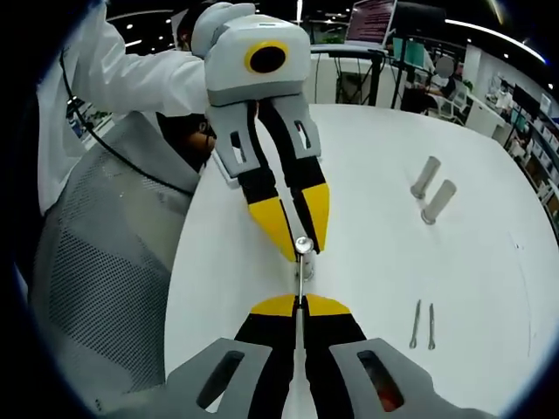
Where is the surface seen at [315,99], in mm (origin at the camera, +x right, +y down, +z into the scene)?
(261, -1219, 1694)

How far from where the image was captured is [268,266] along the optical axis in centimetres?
18.3

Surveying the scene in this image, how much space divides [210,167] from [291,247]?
0.244 metres

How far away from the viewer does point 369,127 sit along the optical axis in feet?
1.142

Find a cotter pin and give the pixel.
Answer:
(301, 281)

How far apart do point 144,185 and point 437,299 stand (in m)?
0.390

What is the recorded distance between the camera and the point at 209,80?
88mm

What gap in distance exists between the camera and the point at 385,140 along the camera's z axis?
31.5cm

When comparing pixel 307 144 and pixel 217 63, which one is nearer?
pixel 217 63

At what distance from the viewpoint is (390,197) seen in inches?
8.96

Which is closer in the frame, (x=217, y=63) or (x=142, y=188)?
(x=217, y=63)

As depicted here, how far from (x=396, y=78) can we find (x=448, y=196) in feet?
6.213

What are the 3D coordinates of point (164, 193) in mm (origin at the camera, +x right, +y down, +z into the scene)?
(-185, -30, 225)

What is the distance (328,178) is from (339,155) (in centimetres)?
6.1

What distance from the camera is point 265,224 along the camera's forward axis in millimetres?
115

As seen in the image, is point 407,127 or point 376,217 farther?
point 407,127

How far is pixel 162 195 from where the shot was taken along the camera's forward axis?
22.2 centimetres

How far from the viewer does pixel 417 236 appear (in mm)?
189
